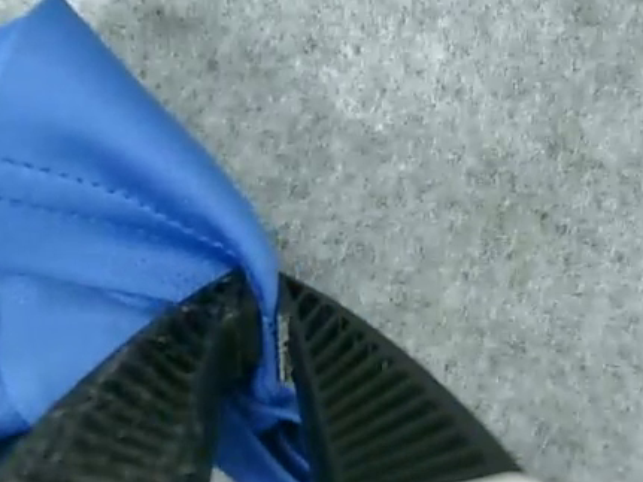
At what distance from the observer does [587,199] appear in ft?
0.597

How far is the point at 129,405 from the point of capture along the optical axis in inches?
3.82

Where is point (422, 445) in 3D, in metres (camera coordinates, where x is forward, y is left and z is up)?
(0.091, -0.013, -0.027)

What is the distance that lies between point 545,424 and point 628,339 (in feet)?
0.107

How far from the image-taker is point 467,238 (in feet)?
0.569

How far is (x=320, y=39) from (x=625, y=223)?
3.80 inches

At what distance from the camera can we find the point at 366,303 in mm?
167

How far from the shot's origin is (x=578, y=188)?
181mm

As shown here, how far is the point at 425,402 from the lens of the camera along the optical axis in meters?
0.099

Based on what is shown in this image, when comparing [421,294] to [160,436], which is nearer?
[160,436]

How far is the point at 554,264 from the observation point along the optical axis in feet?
0.591

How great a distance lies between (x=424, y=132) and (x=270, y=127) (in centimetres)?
3.9

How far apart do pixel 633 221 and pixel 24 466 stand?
0.529 feet

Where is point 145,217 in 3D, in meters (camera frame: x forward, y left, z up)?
(0.133, 0.035, 0.005)

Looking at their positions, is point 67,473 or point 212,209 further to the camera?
point 212,209

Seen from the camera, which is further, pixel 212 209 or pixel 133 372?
pixel 212 209

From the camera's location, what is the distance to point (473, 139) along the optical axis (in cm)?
17.3
